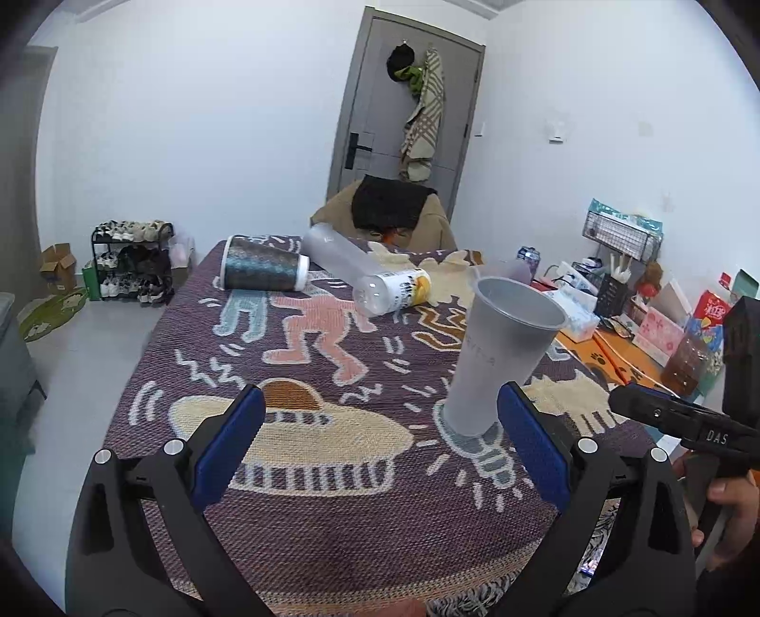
If the camera were focused on the grey plastic cup at pixel (499, 356), would switching to the vitamin bottle at pixel (394, 290) mean focusing farther away?

yes

Advising a photographer using on-camera flash on two matching objects: which risks being overexposed, the vitamin bottle at pixel (394, 290) or the grey plastic cup at pixel (499, 356)?

the grey plastic cup

Which side of the dark metallic cup at pixel (264, 269), right or left from the camera's view, is farther from the grey plastic cup at pixel (499, 356) for a hand to reach in?

left

If you kept only the pixel columns with index below width / 2, would the dark metallic cup at pixel (264, 269) still be visible?

yes

Which side edge of the image is the grey plastic cup at pixel (499, 356) close to, right or left?

right

